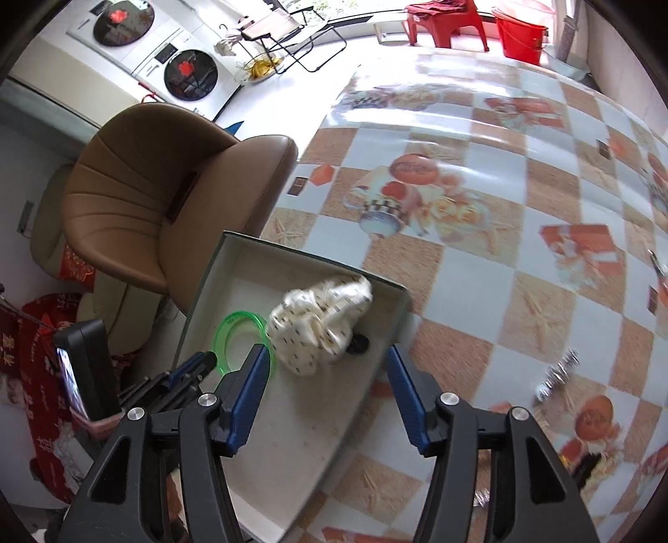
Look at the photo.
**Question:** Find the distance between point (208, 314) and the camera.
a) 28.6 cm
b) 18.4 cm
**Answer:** a

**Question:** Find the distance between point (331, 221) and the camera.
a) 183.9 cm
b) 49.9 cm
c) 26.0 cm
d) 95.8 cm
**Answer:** c

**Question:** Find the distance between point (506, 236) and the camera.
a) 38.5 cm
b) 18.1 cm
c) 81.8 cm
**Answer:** b

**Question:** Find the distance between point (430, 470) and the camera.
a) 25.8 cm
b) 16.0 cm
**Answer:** b

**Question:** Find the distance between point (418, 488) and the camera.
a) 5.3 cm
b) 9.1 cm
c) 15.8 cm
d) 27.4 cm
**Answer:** c

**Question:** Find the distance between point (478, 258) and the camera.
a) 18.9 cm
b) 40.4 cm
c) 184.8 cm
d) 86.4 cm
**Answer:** a

